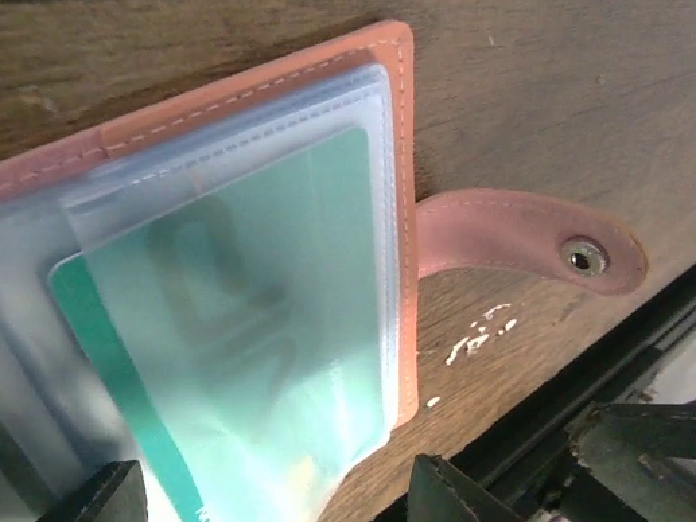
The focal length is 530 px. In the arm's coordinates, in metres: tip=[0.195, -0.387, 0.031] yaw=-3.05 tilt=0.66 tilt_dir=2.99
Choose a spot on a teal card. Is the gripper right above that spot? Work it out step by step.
Teal card: at (256, 361)
Going straight down, the gripper lands at: (238, 445)
Error right in the picture ≈ 0.005 m
Error up in the picture ≈ 0.019 m
Picture right, in the arm's axes = (cos(yaw), sin(yaw)) = (cos(-3.05), sin(-3.05)) = (-0.996, -0.091)
Picture up, in the arm's axes = (-sin(yaw), cos(yaw)) = (0.091, -0.996)
Move = error right × picture right + error up × picture up = 0.005 × (-0.996, -0.091) + 0.019 × (0.091, -0.996) = (-0.003, -0.019) m
Goal = tip + move = (0.195, -0.387) + (-0.003, -0.019) = (0.192, -0.406) m
Length of the move = √((-0.003)² + (-0.019)²) = 0.019 m
Lined up (within 0.02 m)? 0.019 < 0.02, so yes
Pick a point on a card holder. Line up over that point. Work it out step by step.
Card holder: at (242, 145)
Going straight down, the gripper lands at: (238, 445)
Error right in the picture ≈ 0.005 m
Error up in the picture ≈ 0.058 m
Picture right, in the arm's axes = (cos(yaw), sin(yaw)) = (cos(-3.05), sin(-3.05)) = (-0.996, -0.091)
Picture up, in the arm's axes = (-sin(yaw), cos(yaw)) = (0.091, -0.996)
Move = error right × picture right + error up × picture up = 0.005 × (-0.996, -0.091) + 0.058 × (0.091, -0.996) = (0.000, -0.058) m
Goal = tip + move = (0.195, -0.387) + (0.000, -0.058) = (0.195, -0.445) m
Length of the move = √(0.000² + (-0.058)²) = 0.058 m
Lined up already (within 0.02 m)? 0.058 ≥ 0.02, so no
